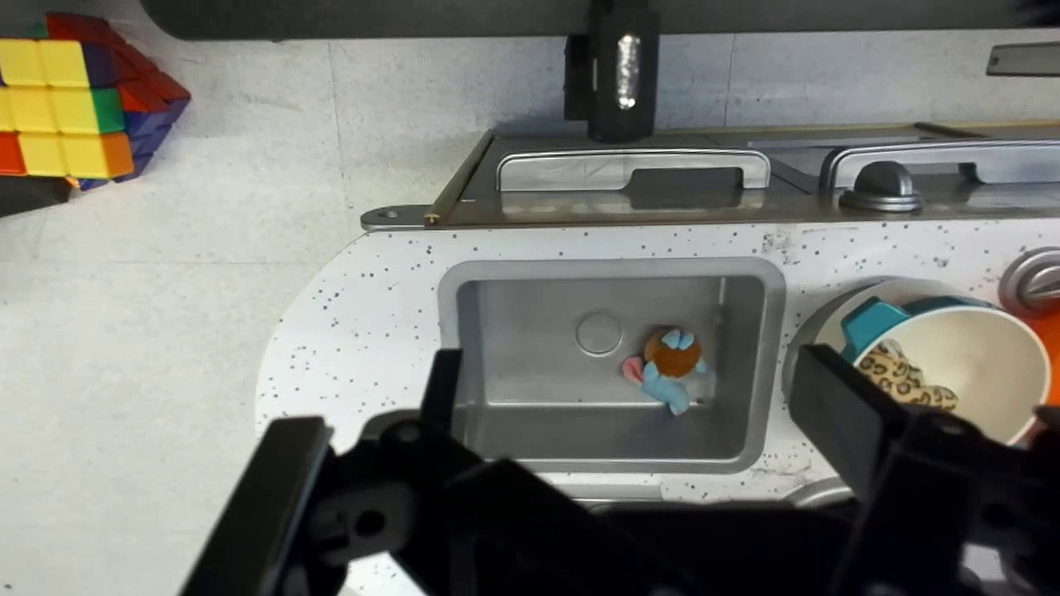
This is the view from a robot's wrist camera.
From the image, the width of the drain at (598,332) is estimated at 4 centimetres.
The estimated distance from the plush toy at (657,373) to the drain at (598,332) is 6 centimetres.
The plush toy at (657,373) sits 54 centimetres from the camera.
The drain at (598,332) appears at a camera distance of 54 centimetres.
